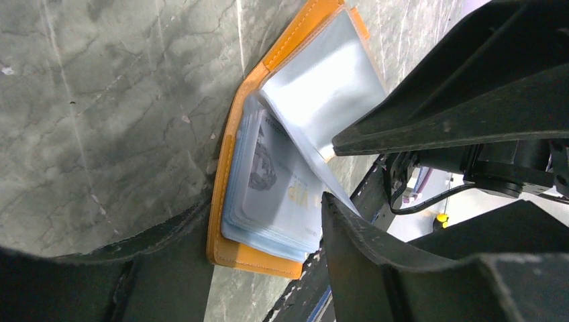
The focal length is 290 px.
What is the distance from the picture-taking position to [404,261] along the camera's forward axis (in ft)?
0.211

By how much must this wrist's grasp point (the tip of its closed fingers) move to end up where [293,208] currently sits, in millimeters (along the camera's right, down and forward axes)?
(12, 9, 17)

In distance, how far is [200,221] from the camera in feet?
0.348

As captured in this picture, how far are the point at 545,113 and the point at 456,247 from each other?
96 mm

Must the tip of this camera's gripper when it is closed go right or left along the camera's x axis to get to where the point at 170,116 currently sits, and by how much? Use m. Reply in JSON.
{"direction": "left", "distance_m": 0.042}

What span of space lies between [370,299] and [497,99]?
63 mm

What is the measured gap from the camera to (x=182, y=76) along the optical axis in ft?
0.401

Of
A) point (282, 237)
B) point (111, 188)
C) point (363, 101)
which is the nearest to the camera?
point (111, 188)

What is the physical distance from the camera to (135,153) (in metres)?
0.114

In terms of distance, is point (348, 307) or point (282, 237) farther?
point (282, 237)

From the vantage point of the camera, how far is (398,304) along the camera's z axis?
0.055 m

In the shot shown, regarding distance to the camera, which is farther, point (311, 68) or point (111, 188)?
point (311, 68)

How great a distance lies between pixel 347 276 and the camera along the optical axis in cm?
9.0

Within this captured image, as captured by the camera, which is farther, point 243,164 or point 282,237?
point 282,237

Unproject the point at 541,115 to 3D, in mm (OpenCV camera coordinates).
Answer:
(65, -12, 72)

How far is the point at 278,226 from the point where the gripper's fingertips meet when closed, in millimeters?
18

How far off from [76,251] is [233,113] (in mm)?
86

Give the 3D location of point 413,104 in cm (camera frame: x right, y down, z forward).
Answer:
(5.1, -2.3, 11.4)

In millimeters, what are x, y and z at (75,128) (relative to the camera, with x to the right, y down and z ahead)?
(-70, -12, 97)

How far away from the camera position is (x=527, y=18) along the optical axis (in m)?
0.092

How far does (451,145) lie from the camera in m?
0.093

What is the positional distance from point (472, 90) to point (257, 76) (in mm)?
96

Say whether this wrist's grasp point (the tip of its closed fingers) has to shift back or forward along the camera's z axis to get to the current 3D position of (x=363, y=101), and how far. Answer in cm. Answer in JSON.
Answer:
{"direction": "forward", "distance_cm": 3.6}

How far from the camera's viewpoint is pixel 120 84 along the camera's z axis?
0.105 meters

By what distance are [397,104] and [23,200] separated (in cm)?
13.8

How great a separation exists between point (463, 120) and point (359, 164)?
0.657ft

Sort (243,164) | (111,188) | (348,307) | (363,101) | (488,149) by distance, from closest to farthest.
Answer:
1. (348,307)
2. (111,188)
3. (243,164)
4. (363,101)
5. (488,149)
